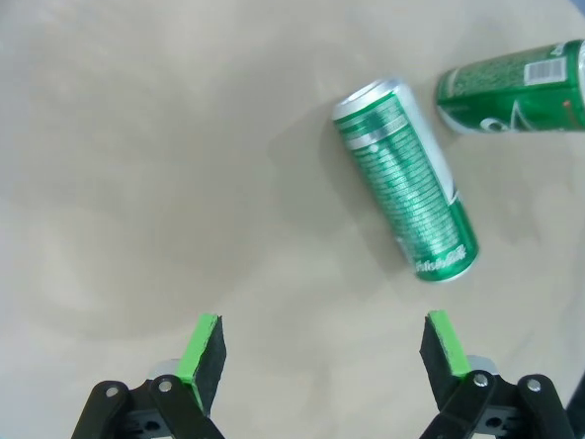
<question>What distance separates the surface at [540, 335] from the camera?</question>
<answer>33.6 centimeters</answer>
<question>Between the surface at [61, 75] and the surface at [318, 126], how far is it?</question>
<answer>17.3 centimeters</answer>
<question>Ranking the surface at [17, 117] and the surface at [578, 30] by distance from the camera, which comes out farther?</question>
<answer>the surface at [578, 30]</answer>
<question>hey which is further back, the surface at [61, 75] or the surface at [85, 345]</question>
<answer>the surface at [85, 345]</answer>
